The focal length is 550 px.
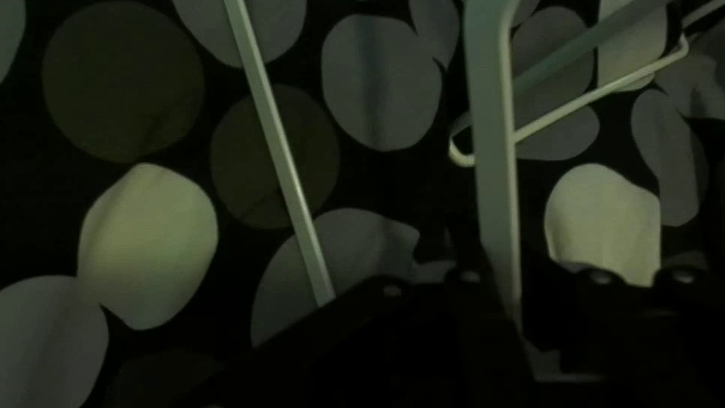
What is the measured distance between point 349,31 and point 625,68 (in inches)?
7.19

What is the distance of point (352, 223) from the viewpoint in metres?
0.210

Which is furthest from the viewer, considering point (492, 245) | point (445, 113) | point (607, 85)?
point (607, 85)

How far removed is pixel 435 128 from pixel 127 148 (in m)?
0.116

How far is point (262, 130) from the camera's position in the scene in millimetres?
204

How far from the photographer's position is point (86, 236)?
0.622 ft

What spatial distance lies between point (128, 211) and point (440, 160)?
0.121 m

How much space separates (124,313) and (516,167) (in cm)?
18.0

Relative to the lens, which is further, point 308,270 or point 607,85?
point 607,85

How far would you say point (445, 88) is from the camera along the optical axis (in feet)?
0.747

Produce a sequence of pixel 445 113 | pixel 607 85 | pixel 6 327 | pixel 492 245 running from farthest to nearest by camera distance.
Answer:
pixel 607 85, pixel 445 113, pixel 6 327, pixel 492 245

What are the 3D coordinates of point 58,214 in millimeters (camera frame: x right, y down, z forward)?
(-102, 4, 188)

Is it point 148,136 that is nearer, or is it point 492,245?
point 492,245

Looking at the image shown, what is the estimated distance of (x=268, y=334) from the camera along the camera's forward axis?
198 millimetres

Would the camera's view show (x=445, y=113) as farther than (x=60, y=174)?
Yes

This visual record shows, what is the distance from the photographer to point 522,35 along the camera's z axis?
0.258m

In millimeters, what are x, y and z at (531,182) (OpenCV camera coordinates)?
(81, -10, 260)

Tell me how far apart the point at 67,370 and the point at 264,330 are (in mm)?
67

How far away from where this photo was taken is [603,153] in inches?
10.93

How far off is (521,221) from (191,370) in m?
0.154

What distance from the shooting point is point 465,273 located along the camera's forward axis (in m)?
0.128

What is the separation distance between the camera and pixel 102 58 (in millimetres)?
192

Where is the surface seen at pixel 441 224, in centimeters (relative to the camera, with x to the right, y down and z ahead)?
(3.3, 0.9, 22.9)
